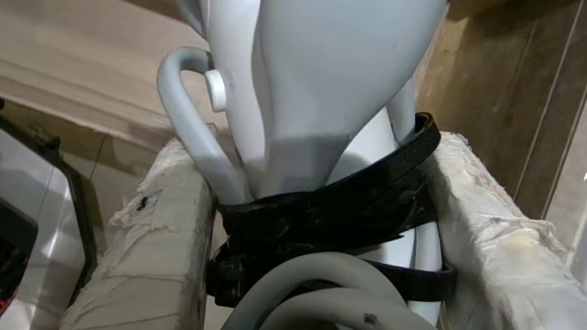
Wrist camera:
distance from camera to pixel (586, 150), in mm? About 520 millimetres.
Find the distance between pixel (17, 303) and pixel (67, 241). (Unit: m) About 0.121 metres.
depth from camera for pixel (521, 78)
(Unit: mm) About 668 millimetres.
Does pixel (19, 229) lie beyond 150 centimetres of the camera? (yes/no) No.
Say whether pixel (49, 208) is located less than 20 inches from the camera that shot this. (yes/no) No.
